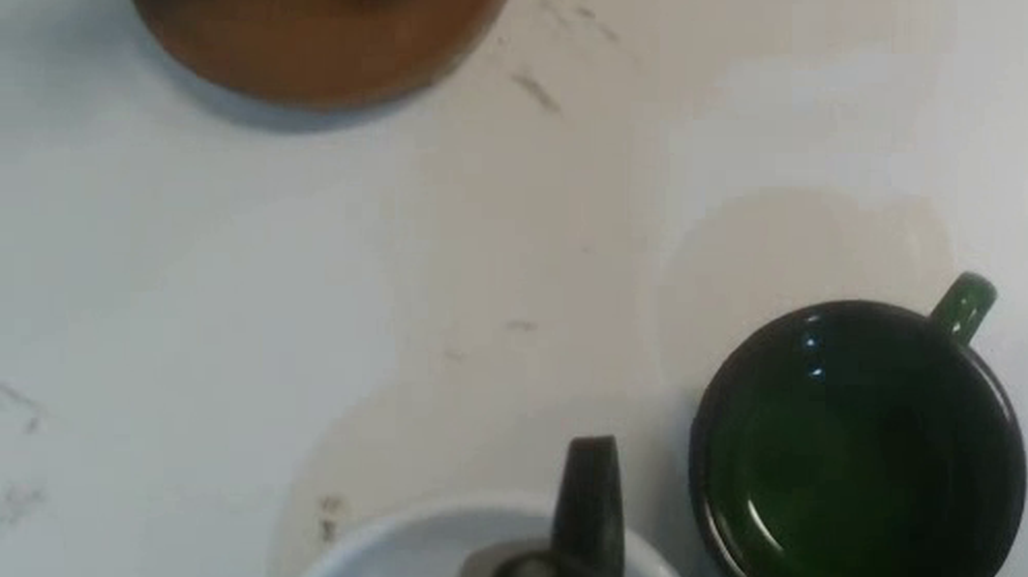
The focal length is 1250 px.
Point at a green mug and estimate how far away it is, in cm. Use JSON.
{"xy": [859, 470], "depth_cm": 40.5}
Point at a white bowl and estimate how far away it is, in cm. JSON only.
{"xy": [414, 551], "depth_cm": 38.5}
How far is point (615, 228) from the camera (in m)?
0.45
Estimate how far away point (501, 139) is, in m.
0.46
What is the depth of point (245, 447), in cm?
44.9
